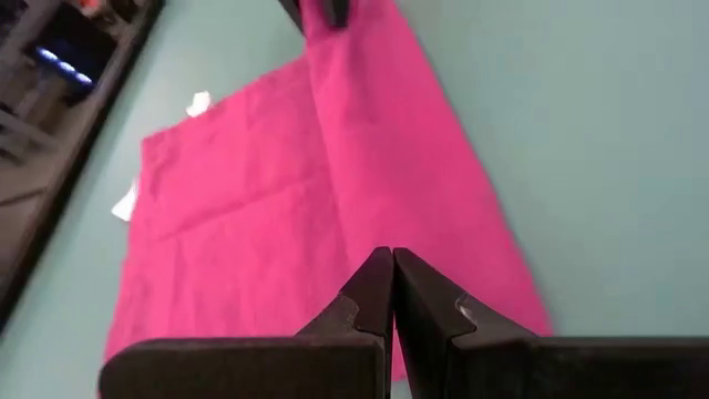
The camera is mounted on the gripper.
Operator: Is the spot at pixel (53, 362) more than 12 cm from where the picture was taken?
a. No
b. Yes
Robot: b
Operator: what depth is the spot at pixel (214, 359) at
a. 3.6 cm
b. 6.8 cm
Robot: a
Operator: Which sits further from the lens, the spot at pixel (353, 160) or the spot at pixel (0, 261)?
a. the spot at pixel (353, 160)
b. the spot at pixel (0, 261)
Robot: b
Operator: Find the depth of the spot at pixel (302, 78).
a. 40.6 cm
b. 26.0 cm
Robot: b
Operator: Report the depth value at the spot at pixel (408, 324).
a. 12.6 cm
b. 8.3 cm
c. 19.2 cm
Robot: b
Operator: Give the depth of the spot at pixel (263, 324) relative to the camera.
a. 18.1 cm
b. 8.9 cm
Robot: a
